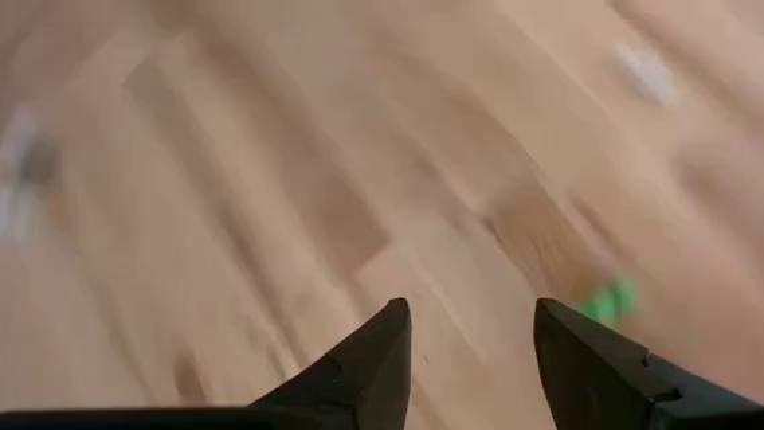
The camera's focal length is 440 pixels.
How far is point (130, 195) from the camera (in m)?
0.29
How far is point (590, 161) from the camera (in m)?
0.23
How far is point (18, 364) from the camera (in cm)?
28.7
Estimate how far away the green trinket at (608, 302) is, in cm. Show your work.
Real span ≈ 1.6 cm
Edge pixels: (600, 291), (620, 318)
Span in the image = √((620 − 600)² + (318 − 291)²) = 34 px
Distance = focal length × real span / span in the image = 440 × 1.6 / 34 = 20.7 cm
